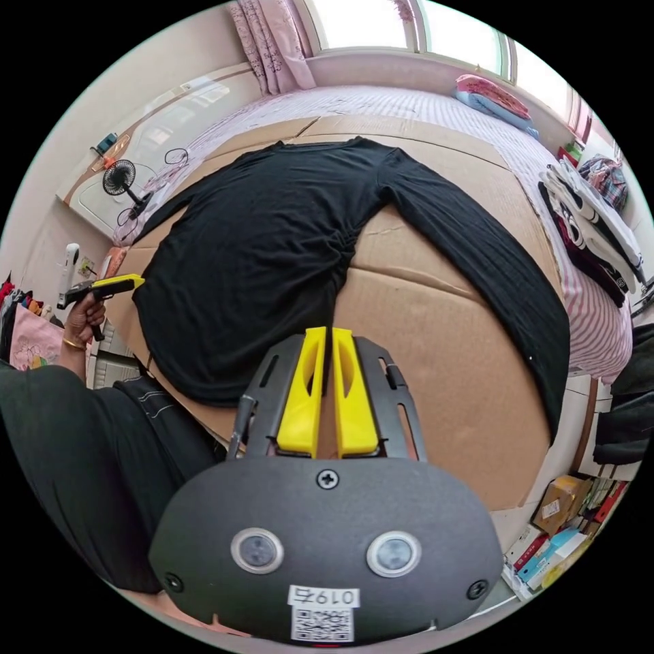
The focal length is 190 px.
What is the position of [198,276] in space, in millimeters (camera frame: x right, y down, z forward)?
(-290, -120, 359)

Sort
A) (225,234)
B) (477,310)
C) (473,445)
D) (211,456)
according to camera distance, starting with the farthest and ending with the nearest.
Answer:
(225,234), (211,456), (477,310), (473,445)

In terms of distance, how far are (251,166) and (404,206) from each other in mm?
564

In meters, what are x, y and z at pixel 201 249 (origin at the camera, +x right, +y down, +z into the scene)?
(-0.308, -0.196, 0.381)

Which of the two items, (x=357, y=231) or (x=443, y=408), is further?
(x=357, y=231)

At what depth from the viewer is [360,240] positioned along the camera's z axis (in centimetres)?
31.3

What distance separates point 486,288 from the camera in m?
0.242

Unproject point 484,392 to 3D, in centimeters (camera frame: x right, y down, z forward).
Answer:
(22.5, 8.9, 21.2)

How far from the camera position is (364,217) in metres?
0.316

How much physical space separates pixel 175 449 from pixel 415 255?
0.577 meters

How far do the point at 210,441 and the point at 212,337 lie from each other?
0.674ft

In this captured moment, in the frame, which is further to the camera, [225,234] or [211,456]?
[225,234]

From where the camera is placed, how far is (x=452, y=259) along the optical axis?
267 mm

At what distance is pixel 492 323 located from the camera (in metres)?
0.234

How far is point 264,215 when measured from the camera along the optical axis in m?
0.370

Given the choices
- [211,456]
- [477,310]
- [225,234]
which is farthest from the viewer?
[225,234]

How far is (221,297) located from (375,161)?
51.3cm

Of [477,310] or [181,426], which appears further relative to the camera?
[181,426]

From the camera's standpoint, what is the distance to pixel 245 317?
306 millimetres

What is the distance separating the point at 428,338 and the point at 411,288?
0.080 m

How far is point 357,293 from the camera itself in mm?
285

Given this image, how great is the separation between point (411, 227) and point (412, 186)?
0.144 meters

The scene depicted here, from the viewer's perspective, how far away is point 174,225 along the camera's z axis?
1.449 ft
